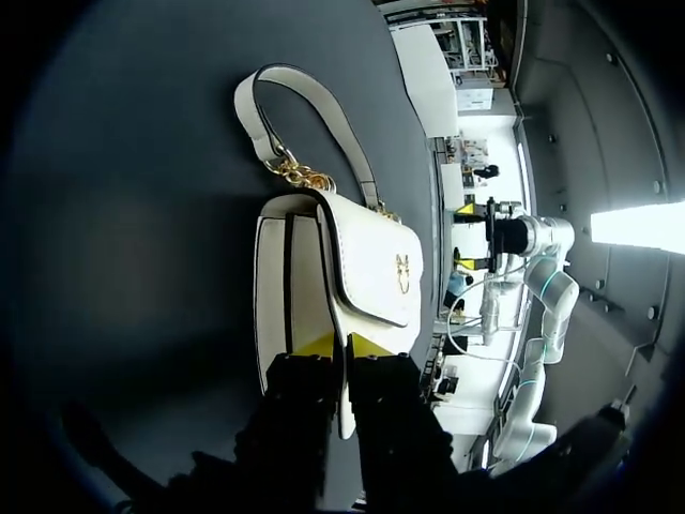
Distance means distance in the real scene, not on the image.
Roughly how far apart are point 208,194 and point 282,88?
10.5cm

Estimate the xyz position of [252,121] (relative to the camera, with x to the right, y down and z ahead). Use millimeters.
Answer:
(-51, -75, 104)

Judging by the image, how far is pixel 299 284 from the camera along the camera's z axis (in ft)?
0.394

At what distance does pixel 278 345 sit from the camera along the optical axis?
12.6 centimetres

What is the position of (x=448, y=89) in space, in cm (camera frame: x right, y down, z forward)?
(30.8, -47.8, 46.8)

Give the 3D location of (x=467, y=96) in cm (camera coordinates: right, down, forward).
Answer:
(228.8, -289.6, 291.0)

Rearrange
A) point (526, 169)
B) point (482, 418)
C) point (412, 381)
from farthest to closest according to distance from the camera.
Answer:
1. point (482, 418)
2. point (526, 169)
3. point (412, 381)

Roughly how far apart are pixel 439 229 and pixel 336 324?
4.091ft

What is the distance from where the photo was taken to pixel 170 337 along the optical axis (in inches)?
3.12

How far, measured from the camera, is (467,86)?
263.6 cm

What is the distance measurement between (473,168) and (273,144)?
4.999 meters

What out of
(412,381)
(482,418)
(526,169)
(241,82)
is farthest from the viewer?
(482,418)

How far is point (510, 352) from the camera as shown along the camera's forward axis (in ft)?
11.254

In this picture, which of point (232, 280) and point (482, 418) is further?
point (482, 418)

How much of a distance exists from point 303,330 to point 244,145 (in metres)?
0.114

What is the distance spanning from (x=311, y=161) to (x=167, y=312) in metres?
0.151

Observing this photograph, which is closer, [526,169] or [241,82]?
[241,82]

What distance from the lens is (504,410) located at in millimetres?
3169

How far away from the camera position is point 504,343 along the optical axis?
348.6cm

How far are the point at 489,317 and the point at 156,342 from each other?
198.5 cm

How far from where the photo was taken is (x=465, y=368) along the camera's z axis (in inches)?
153.34

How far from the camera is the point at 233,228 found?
0.115 meters
